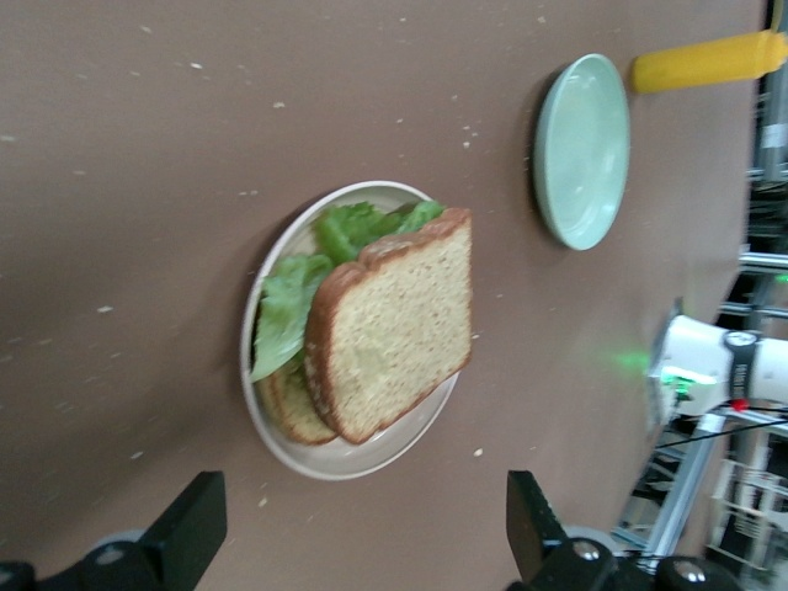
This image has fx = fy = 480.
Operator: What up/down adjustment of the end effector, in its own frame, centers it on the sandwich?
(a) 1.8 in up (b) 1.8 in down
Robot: a
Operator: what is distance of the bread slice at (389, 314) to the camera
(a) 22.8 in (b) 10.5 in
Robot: b
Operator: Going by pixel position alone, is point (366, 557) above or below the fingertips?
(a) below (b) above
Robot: a
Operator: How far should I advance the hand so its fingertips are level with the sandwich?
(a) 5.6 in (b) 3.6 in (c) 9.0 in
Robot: b
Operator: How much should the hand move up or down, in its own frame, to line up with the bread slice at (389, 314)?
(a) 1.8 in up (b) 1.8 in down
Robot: a
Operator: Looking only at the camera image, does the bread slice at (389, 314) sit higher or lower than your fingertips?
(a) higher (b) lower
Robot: a
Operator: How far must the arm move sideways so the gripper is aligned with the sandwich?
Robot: 0.3 in left
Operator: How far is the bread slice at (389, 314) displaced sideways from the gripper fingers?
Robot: 0.2 in right
